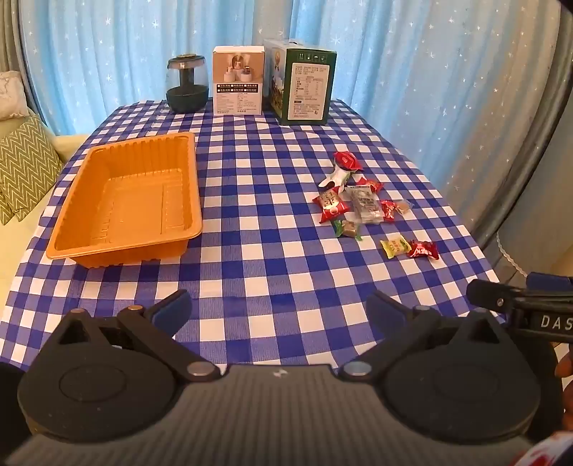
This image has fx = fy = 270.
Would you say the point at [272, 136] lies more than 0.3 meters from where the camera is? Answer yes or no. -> Yes
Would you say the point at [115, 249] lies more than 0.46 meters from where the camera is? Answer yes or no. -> No
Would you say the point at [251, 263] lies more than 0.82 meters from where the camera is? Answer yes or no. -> No
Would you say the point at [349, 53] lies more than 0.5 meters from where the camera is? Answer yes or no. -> Yes
